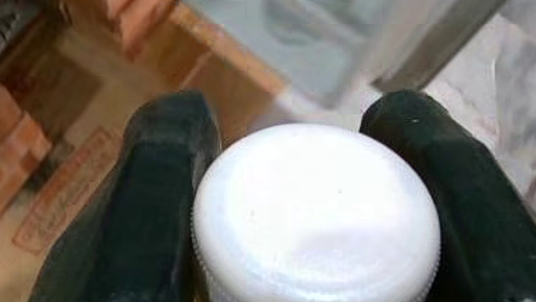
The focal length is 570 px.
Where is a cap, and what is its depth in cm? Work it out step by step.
Position in the image: (318, 236)
Endpoints: (198, 256), (437, 256)
Size in the image = 437 - 198 = 239 px
Real size ≈ 2.6 cm
Distance = focal length * real size / size in the image = 570 * 2.6 / 239 = 6.2 cm
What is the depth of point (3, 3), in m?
0.889
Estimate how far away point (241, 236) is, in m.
0.063
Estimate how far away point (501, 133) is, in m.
0.895
